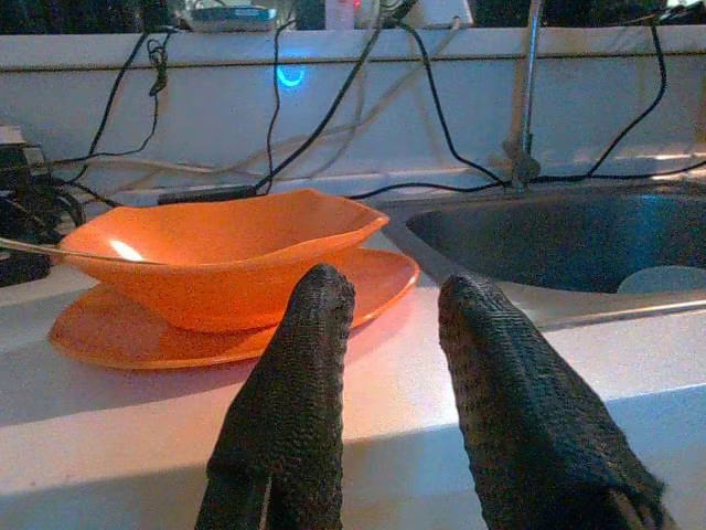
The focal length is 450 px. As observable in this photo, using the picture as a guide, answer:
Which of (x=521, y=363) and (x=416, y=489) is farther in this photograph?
(x=416, y=489)

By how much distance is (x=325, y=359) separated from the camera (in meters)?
0.072

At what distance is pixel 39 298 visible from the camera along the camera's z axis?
32.5 centimetres

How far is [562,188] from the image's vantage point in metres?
0.665

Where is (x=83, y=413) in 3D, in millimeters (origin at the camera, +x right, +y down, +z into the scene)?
(-121, 66, 194)

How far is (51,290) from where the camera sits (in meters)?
0.339

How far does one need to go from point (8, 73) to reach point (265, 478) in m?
0.677

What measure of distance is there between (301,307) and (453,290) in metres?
0.031

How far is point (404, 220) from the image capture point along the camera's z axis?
1.751 ft

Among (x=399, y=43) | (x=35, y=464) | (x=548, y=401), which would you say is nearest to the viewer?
(x=548, y=401)

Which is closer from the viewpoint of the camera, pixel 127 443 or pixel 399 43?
pixel 127 443

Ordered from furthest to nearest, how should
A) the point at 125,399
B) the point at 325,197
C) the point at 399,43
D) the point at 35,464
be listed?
the point at 399,43
the point at 325,197
the point at 125,399
the point at 35,464

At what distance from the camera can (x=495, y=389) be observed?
68 millimetres

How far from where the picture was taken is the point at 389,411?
0.188 m

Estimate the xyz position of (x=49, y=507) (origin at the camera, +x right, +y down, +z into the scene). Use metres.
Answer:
(-0.111, 0.088, 0.158)

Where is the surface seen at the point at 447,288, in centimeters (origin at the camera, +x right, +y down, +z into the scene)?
(1.9, 0.5, 9.4)

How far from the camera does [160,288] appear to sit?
0.213 meters

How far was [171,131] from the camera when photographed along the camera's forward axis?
1.906ft

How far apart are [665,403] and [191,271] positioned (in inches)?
8.89

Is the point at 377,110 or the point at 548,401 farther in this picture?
the point at 377,110

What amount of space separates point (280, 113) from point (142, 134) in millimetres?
182

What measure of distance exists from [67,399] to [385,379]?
148 millimetres

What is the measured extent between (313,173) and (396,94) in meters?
0.160
